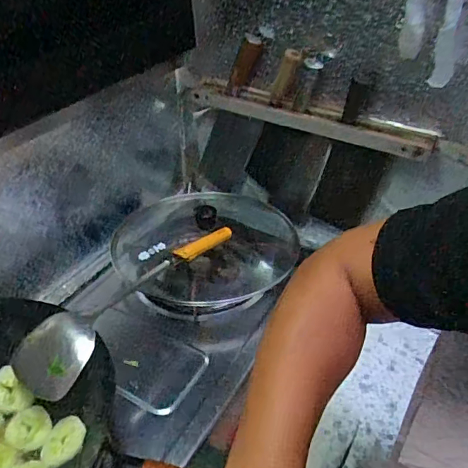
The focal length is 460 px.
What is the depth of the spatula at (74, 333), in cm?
63.6
